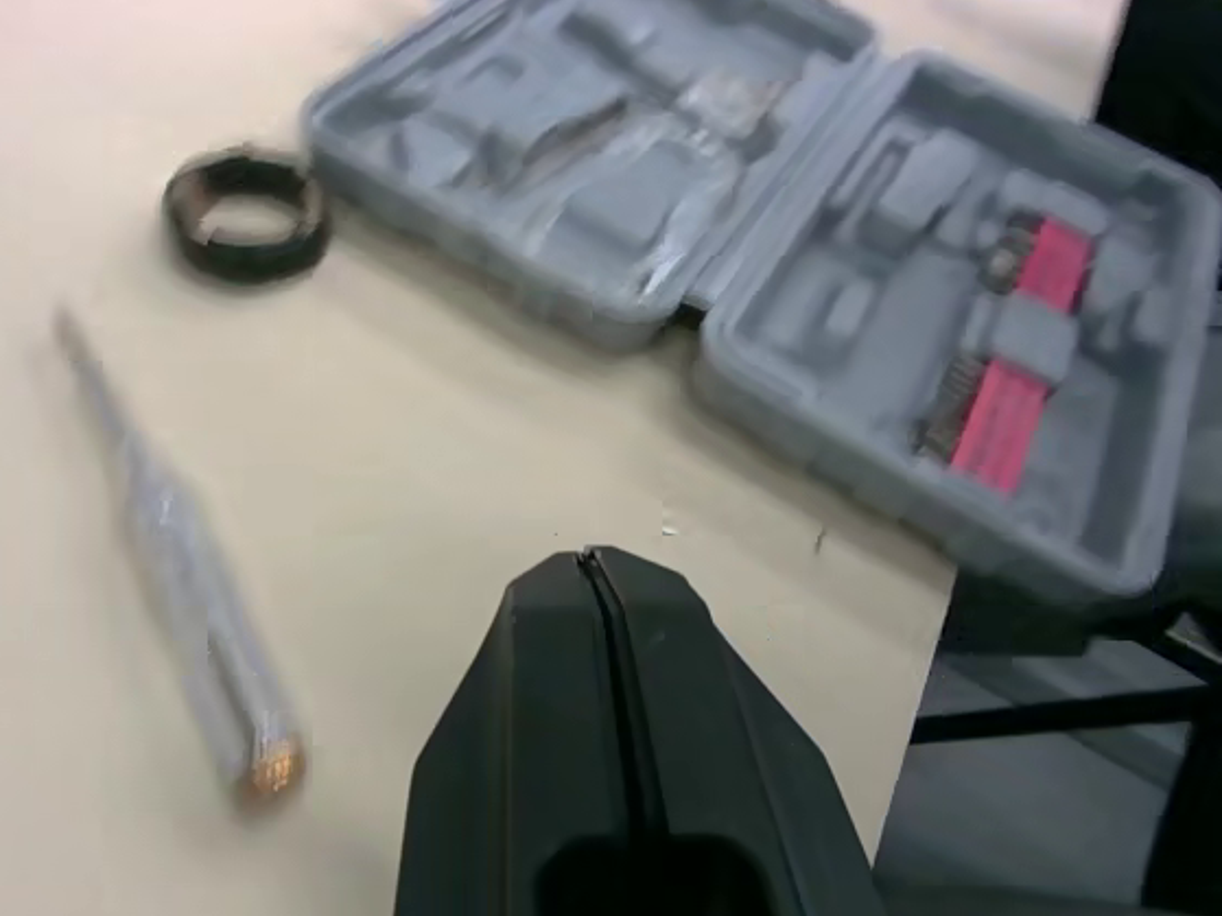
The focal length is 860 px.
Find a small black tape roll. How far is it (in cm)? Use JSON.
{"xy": [248, 261], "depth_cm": 21.8}
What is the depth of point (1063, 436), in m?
0.228
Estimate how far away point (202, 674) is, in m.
0.157
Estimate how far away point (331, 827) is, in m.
0.153
